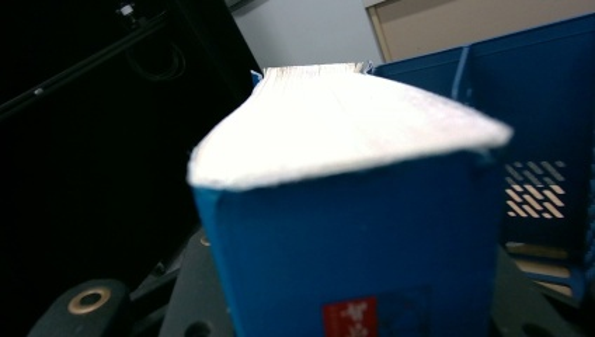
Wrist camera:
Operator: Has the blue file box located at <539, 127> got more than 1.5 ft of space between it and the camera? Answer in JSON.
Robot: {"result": false}
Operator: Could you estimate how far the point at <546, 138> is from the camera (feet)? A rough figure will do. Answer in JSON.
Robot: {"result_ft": 1}
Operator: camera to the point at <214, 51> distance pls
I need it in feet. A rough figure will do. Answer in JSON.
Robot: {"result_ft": 5}
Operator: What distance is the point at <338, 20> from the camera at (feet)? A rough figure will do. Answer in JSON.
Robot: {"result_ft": 5}
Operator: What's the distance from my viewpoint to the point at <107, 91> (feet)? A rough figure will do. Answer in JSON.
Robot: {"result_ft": 4}
